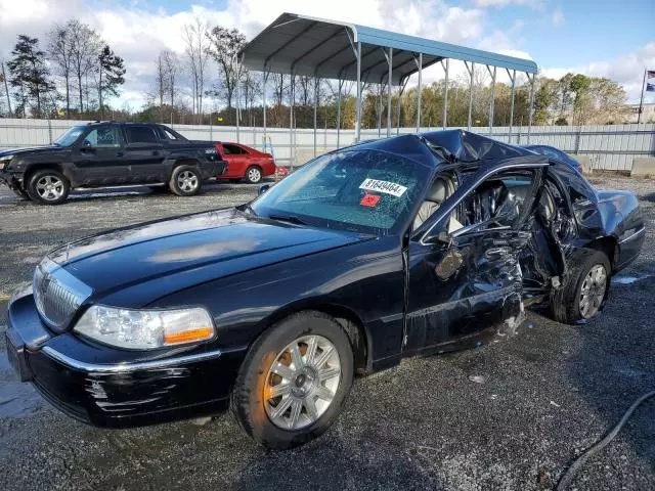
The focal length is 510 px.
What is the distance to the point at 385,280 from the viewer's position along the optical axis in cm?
282

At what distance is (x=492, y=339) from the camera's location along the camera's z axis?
3.50 metres

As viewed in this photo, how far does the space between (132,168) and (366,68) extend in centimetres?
1125

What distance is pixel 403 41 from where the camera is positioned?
14.6 metres

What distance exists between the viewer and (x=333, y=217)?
129 inches

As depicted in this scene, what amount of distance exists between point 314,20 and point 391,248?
512 inches

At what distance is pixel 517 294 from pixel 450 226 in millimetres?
778

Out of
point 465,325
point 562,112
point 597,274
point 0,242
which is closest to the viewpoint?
point 465,325

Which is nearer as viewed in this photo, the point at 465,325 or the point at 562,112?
the point at 465,325

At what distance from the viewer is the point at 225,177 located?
16812 mm

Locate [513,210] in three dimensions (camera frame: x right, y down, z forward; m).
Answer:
(1.40, -0.27, 3.84)

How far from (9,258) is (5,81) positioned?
3400 cm

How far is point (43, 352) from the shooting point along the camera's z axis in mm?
2348

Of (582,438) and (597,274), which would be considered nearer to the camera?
(582,438)

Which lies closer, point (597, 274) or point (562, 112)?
point (597, 274)

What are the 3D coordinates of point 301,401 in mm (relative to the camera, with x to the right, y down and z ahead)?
(-136, 815, 2656)

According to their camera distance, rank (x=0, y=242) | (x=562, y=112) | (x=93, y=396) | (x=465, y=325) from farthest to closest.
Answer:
(x=562, y=112) > (x=0, y=242) > (x=465, y=325) > (x=93, y=396)

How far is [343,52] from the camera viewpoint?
1825 cm

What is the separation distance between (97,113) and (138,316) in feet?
119

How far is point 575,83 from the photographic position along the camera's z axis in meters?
45.4

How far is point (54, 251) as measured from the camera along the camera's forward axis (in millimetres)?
3148

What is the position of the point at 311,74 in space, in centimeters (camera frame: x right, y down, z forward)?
(-65, -703, 2086)

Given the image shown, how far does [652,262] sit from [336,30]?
11900 mm
